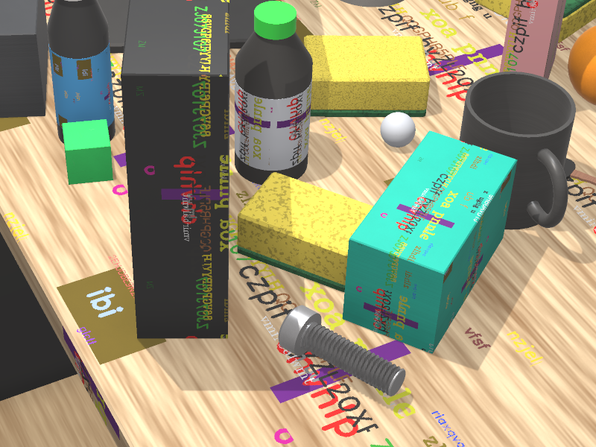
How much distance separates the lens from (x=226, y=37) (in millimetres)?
781

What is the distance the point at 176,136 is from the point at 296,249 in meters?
0.18

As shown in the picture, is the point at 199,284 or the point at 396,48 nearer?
the point at 199,284

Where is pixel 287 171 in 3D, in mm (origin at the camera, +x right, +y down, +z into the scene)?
(-8, -39, 1010)

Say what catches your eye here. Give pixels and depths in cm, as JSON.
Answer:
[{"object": "sponge", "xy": [300, 229], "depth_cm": 92.4}, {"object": "mug", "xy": [533, 153], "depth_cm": 94.1}]

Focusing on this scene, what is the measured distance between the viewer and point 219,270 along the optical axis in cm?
85.3

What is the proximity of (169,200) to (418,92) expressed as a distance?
1.057ft

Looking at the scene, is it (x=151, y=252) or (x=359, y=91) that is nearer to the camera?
(x=151, y=252)

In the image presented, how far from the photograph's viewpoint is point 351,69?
106.8 centimetres

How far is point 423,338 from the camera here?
886mm

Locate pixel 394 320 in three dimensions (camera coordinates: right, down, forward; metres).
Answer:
(0.064, 0.064, 0.889)

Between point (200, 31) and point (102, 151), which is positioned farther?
point (102, 151)

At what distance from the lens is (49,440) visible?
1851mm

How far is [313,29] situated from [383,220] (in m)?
0.35

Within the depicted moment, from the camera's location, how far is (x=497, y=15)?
1204mm

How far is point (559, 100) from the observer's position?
98.0 centimetres

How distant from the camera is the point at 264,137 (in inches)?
38.78

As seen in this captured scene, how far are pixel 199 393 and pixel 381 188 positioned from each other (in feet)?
0.80
